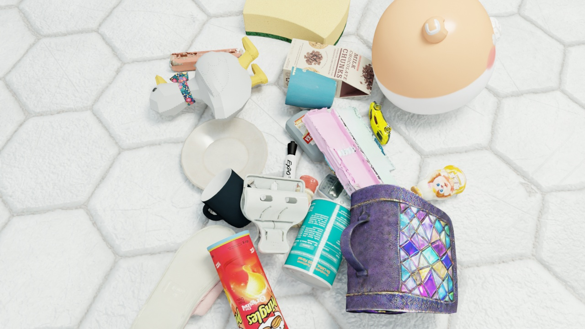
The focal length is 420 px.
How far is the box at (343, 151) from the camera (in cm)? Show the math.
Edges: (303, 117), (394, 184)
Physical size ~ 24.0 cm
Size in the image = sqrt((394 - 303)**2 + (184 - 117)**2) = 113 px
Depth = focal length * physical size / size in the image = 420 * 24.0 / 113 = 89.2 cm
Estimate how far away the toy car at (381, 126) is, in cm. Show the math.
Edges: (370, 104), (387, 142)
Physical size ~ 9.4 cm
Size in the image = sqrt((387 - 370)**2 + (142 - 104)**2) = 42 px
Depth = focal length * physical size / size in the image = 420 * 9.4 / 42 = 94.0 cm
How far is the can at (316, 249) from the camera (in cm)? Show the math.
Edges: (339, 204), (305, 283)
Physical size ~ 16.4 cm
Size in the image = sqrt((339 - 305)**2 + (283 - 204)**2) = 86 px
Depth = focal length * physical size / size in the image = 420 * 16.4 / 86 = 80.1 cm
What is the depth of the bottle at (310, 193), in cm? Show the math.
Edges: (307, 175), (299, 227)
Physical size ~ 10.9 cm
Size in the image = sqrt((307 - 299)**2 + (227 - 175)**2) = 53 px
Depth = focal length * physical size / size in the image = 420 * 10.9 / 53 = 86.4 cm
